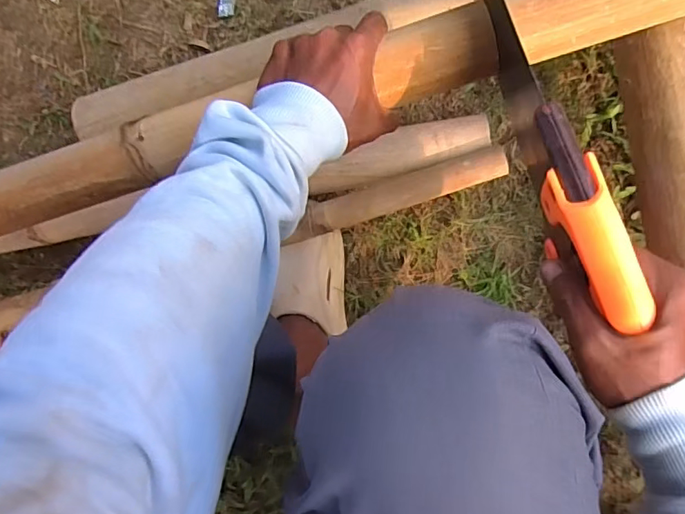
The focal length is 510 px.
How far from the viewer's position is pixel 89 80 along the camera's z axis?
26.90 inches

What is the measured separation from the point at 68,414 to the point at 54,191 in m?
0.33

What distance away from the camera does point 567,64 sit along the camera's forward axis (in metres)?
0.57

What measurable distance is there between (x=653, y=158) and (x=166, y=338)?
1.341ft

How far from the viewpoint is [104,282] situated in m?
0.25

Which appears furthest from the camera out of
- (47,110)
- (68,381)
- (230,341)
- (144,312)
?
(47,110)

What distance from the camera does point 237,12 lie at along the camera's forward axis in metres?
0.66

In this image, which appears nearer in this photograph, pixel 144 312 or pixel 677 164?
pixel 144 312

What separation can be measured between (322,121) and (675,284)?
0.817 feet

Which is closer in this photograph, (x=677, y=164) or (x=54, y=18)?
(x=677, y=164)

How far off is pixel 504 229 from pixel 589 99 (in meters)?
0.17

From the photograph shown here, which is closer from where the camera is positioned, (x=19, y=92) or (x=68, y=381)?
(x=68, y=381)

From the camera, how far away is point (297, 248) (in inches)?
22.65

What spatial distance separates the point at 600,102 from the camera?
56.2cm

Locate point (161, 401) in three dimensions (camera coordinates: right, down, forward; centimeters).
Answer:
(-8.8, 7.1, 25.1)

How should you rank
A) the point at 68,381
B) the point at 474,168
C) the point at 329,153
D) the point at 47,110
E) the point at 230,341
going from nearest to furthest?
the point at 68,381, the point at 230,341, the point at 329,153, the point at 474,168, the point at 47,110

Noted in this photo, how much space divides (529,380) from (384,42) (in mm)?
292

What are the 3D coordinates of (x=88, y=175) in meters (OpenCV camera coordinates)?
(-0.223, -0.072, 0.463)

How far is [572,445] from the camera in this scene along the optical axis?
0.21 m

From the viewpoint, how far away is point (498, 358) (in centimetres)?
19.9

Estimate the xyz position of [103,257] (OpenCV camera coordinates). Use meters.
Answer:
(-0.120, 0.000, 0.262)

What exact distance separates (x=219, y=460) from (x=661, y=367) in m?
0.26

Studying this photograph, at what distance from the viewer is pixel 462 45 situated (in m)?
0.39
